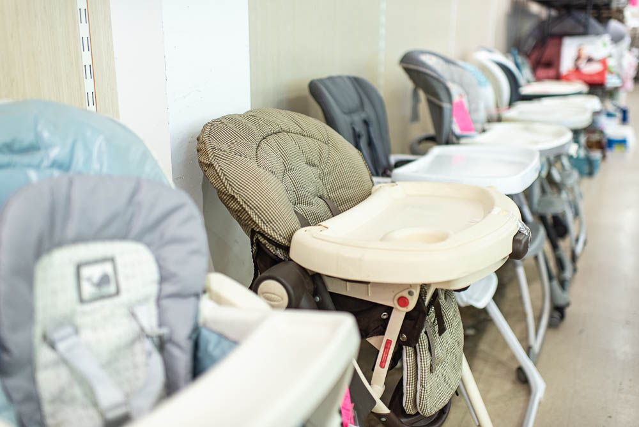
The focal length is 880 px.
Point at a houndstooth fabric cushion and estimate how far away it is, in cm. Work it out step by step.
Position in the image: (280, 170)
Opposite edges: (197, 151), (370, 192)
Size in the image = √((370 − 197)² + (192 − 151)²) = 178 px
Real size ≈ 38.1 cm
Depth = focal length × real size ÷ size in the image = 880 × 38.1 ÷ 178 = 188.4 cm
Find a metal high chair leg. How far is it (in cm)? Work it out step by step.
Position in the image: (524, 287)
Opposite edges: (521, 194), (536, 358)
Size in the image = √((536 − 521)² + (358 − 194)²) = 165 px
Real size ≈ 49.1 cm
Depth = focal length × real size ÷ size in the image = 880 × 49.1 ÷ 165 = 261.9 cm
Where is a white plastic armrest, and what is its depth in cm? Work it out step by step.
Position in the image: (232, 293)
Opposite edges: (206, 282), (269, 309)
Size in the image = √((269 − 206)² + (309 − 282)²) = 69 px
Real size ≈ 11.5 cm
Depth = focal length × real size ÷ size in the image = 880 × 11.5 ÷ 69 = 146.7 cm
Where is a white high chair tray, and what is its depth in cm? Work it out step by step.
Position in the image: (413, 236)
Opposite edges: (290, 251), (518, 222)
Size in the image = √((518 − 290)² + (251 − 222)²) = 230 px
Real size ≈ 45.1 cm
Depth = focal length × real size ÷ size in the image = 880 × 45.1 ÷ 230 = 172.6 cm
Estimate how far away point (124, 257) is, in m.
1.426
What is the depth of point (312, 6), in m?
2.484
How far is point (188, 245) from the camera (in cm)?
145.6
